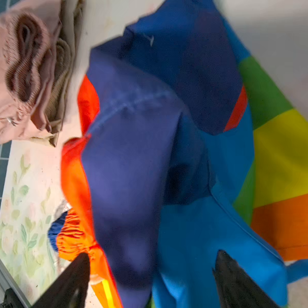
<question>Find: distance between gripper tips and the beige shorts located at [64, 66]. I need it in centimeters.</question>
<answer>About 40 cm</answer>
